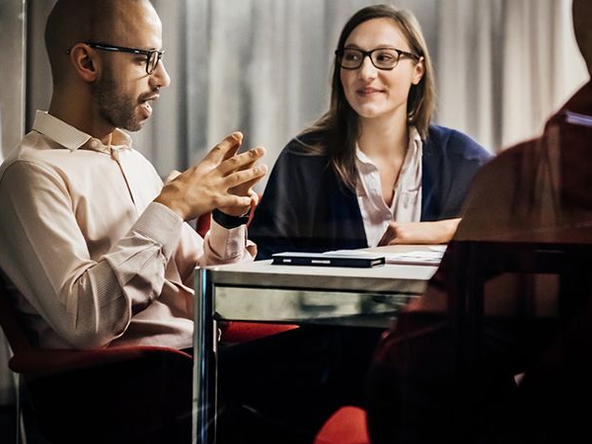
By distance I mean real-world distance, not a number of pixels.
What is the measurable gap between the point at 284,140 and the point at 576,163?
0.86 m

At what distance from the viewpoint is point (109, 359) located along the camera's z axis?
64.4 inches

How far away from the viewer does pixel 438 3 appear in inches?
70.6

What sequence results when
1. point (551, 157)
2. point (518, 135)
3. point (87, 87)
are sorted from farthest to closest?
point (87, 87), point (518, 135), point (551, 157)

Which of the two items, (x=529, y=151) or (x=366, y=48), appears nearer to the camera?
(x=529, y=151)

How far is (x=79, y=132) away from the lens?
1933mm

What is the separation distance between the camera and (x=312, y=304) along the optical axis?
1361mm

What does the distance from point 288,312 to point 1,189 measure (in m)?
0.80

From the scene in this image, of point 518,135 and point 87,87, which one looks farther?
point 87,87

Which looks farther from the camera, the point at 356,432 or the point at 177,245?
the point at 177,245

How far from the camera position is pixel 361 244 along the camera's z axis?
189cm

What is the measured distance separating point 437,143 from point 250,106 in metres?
0.45

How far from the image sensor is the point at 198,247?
1.97 m

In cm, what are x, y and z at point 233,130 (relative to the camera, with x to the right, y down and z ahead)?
(-15, -21, 198)

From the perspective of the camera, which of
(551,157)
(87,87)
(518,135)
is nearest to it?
(551,157)

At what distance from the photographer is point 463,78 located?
5.84 ft

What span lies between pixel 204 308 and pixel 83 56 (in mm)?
848

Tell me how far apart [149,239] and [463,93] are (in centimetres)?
73

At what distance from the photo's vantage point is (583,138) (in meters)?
1.23

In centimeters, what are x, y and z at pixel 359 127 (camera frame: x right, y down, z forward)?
(14, -21, 191)

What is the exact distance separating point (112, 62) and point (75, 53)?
10 cm

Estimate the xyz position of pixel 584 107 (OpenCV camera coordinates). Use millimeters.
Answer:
(481, -192, 1410)

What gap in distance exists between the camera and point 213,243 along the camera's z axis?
195cm
